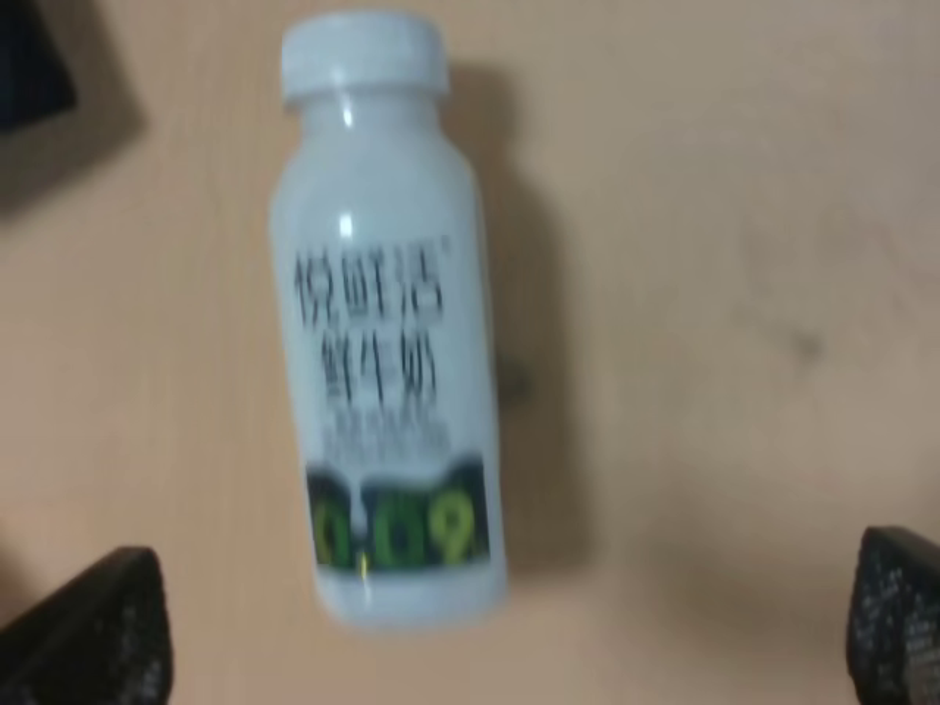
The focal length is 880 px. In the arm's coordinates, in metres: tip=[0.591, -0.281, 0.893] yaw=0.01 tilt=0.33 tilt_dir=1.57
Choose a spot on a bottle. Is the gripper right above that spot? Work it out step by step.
Bottle: pixel (385, 316)
Spot straight below the gripper: (483, 460)
Offset right in the picture ≈ -0.023 m
Offset up in the picture ≈ 0.035 m
Picture right, in the arm's axes = (cos(yaw), sin(yaw)) = (cos(0.01), sin(0.01)) = (1.000, 0.010)
Picture up, in the arm's axes = (-sin(yaw), cos(yaw)) = (-0.010, 1.000)
Move = offset right × picture right + offset up × picture up = -0.023 × (1.000, 0.010) + 0.035 × (-0.010, 1.000) = (-0.023, 0.035) m
Goal = tip + move = (0.591, -0.281) + (-0.023, 0.035) = (0.568, -0.246) m
Length of the move = √((-0.023)² + 0.035²) = 0.042 m
Lined up (within 0.02 m)? 0.042 ≥ 0.02, so no
